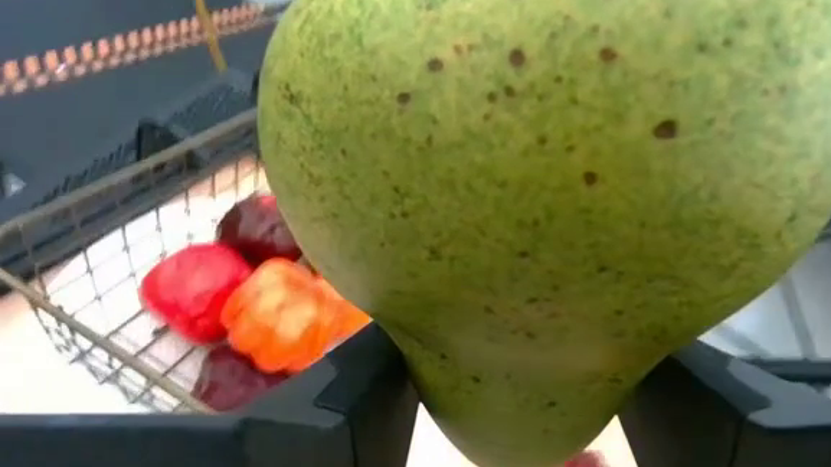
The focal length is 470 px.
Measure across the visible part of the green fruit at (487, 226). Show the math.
Actual size ≈ 6.6 cm
Opposite edges: (291, 226), (821, 226)
Size in the image = 821 - 291 = 530 px
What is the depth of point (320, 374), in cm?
6.9
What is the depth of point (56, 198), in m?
0.40
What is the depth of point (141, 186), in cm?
43.9
